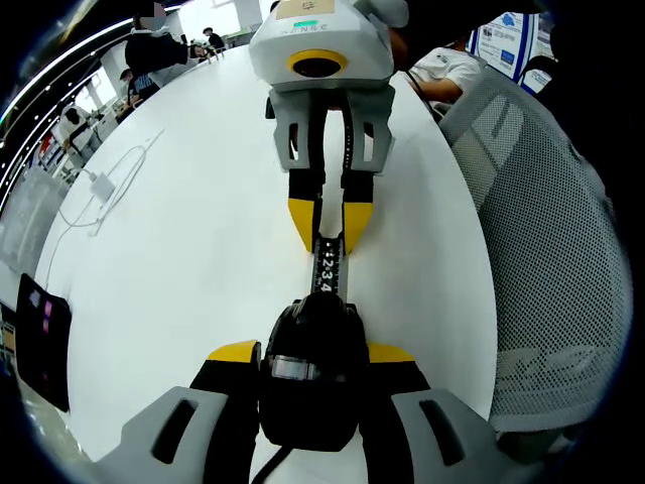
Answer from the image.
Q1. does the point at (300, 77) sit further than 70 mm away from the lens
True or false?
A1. True

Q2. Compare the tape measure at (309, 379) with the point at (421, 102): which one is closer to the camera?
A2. The tape measure at (309, 379)

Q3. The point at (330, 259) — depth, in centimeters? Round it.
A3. 18 cm

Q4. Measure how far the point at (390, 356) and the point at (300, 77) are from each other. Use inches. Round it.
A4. 6 in

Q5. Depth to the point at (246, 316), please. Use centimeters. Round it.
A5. 16 cm

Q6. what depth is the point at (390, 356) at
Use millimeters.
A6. 89 mm

